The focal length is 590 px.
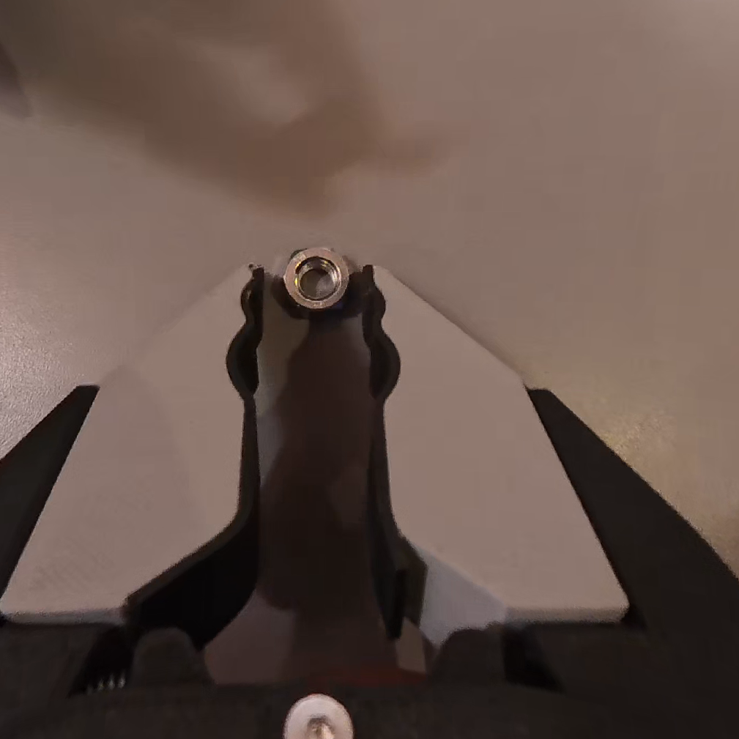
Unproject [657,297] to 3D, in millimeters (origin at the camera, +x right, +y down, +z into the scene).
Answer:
(73, -20, 161)

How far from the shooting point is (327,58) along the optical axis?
0.164 metres

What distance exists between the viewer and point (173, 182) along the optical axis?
0.155 metres

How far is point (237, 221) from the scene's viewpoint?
15.5 cm

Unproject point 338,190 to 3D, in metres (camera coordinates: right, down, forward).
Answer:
(-0.010, -0.050, 0.158)

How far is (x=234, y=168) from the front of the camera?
0.514 feet

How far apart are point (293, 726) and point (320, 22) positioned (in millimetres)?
175

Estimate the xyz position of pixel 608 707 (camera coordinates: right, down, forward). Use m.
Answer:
(0.021, 0.031, 0.060)

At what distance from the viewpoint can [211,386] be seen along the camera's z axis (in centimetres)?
9.3

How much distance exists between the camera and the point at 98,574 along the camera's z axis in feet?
0.214

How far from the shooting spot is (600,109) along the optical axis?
168mm

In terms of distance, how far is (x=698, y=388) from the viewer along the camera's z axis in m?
0.158

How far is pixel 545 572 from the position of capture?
71 millimetres
